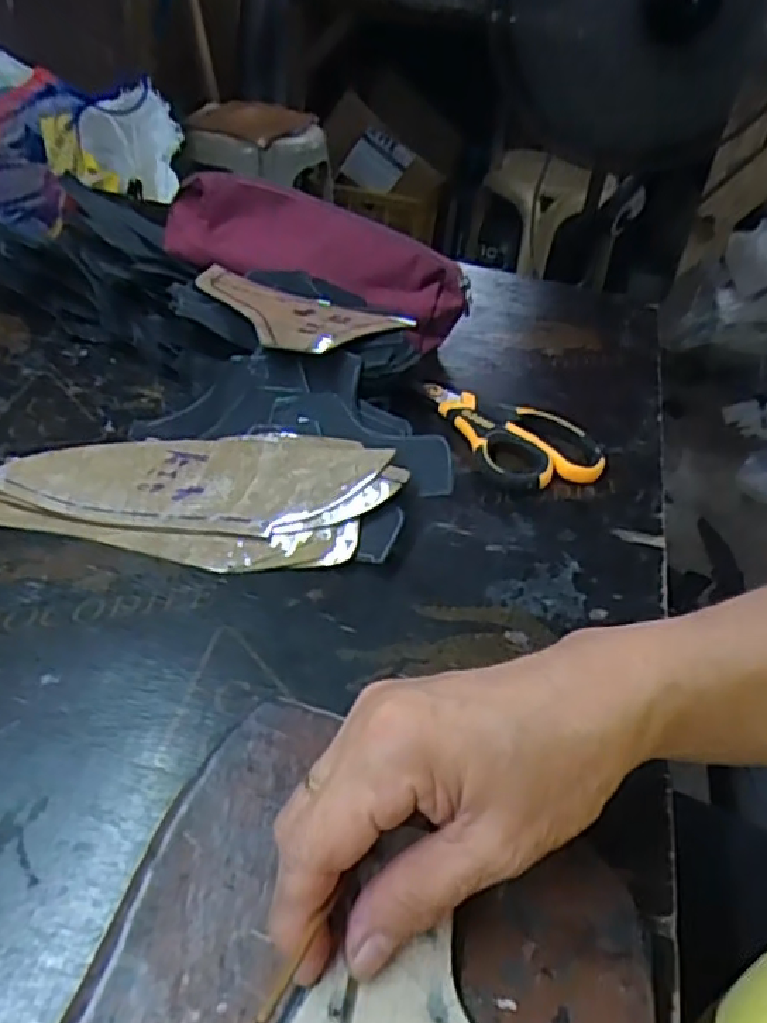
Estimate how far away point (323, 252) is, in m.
0.575
